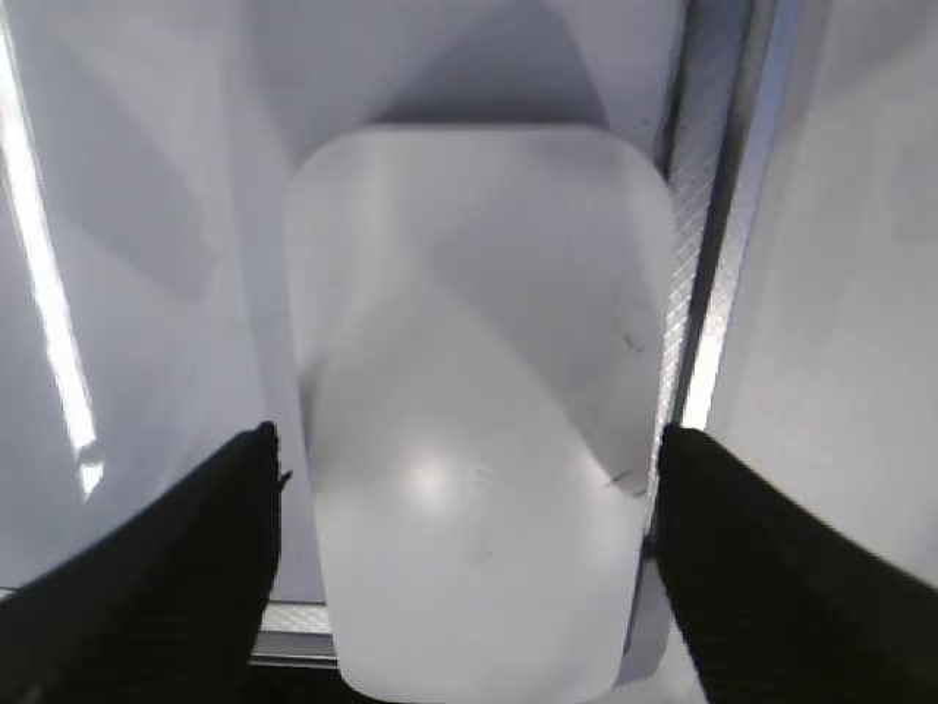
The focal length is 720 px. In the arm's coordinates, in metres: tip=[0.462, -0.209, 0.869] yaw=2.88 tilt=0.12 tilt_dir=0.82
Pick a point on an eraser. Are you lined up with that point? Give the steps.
Eraser: at (477, 368)
Spot straight below the gripper: (466, 451)
Error right in the image ≈ 0.001 m
Error up in the image ≈ 0.016 m
Image right, in the arm's axes = (cos(yaw), sin(yaw)) = (cos(2.88), sin(2.88)) = (-0.966, 0.259)
Image up, in the arm's axes = (-sin(yaw), cos(yaw)) = (-0.259, -0.966)
Move = error right * image right + error up * image up = 0.001 * (-0.966, 0.259) + 0.016 * (-0.259, -0.966) = (-0.005, -0.015) m
Goal = tip + move = (0.462, -0.209) + (-0.005, -0.015) = (0.457, -0.224) m
Length of the move = sqrt((-0.005)^2 + (-0.015)^2) = 0.016 m
Lined up (within 0.02 m)? 0.016 < 0.02, so yes
